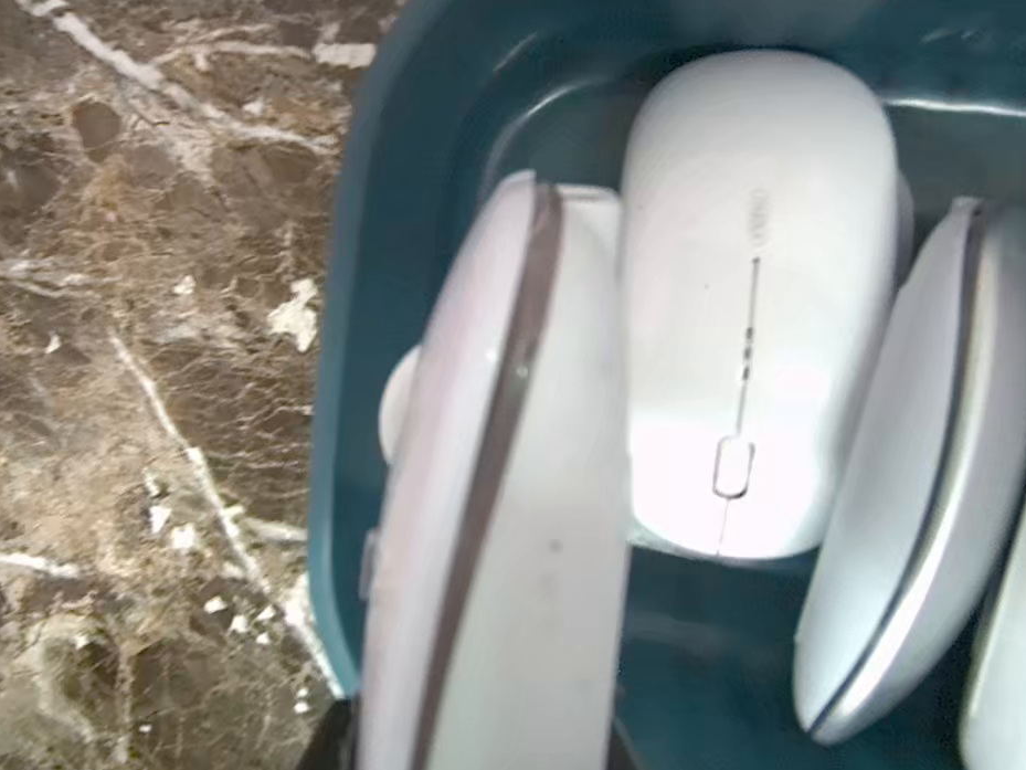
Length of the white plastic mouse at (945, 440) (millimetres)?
101 mm
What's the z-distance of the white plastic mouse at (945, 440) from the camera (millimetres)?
135 mm
